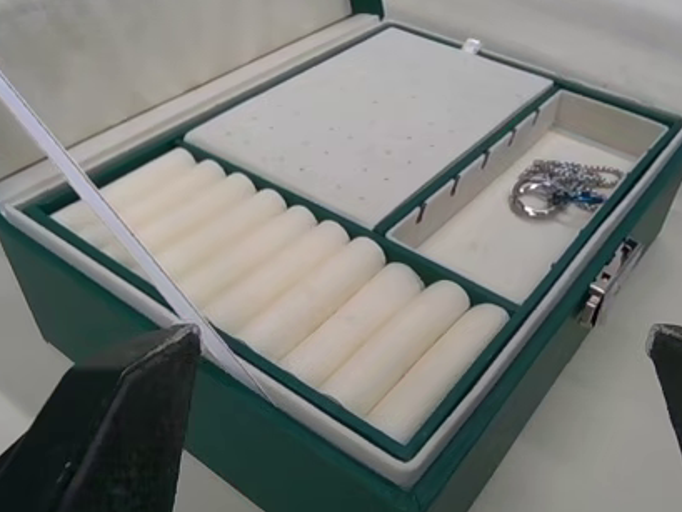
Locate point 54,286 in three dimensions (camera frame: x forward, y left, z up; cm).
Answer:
(21.3, 9.2, -1.0)

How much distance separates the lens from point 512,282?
0.224m

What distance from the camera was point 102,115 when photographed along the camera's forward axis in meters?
0.257

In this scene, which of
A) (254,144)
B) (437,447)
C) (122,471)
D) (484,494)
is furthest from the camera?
(254,144)

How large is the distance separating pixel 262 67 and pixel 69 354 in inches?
5.85

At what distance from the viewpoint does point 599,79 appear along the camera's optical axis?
449 millimetres

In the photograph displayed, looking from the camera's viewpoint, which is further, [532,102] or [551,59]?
[551,59]

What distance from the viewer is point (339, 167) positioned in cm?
24.7

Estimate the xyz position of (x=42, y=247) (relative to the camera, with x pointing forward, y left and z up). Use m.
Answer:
(0.209, 0.094, 0.002)

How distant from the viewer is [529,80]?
0.301m

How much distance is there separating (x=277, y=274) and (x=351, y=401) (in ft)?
0.177

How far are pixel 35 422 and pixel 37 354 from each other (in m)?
0.200

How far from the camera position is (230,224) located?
0.221 meters

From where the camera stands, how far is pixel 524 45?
1.589 feet

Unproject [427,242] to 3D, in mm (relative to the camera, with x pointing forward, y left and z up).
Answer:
(239, -31, 4)

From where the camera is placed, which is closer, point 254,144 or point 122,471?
point 122,471

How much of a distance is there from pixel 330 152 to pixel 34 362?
0.449 ft

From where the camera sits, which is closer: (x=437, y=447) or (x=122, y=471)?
(x=122, y=471)

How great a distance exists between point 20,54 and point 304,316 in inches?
5.32

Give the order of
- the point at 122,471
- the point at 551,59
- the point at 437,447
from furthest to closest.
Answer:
the point at 551,59, the point at 437,447, the point at 122,471

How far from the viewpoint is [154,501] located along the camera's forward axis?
8.0 centimetres

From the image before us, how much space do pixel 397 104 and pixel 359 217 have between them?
0.080 m

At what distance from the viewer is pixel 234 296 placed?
0.652 feet
